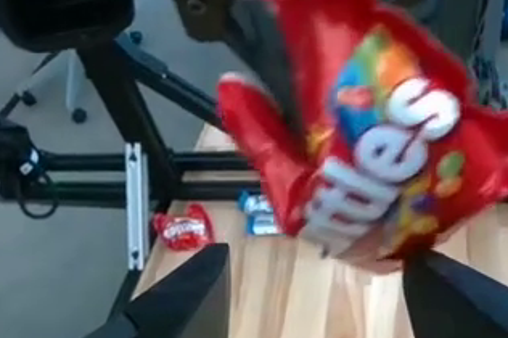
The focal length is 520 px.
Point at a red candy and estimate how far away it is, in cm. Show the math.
Pixel: (409, 158)
Edges: (282, 229), (433, 41)
Apparent span = sqrt((433 - 282)^2 + (229 - 41)^2) = 241 px
Real span ≈ 4.3 cm
Distance from the camera = focal length * real span / apparent span = 520 * 4.3 / 241 = 9.3 cm
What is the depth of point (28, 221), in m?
1.994
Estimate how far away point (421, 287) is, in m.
0.099
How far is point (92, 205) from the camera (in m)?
0.741
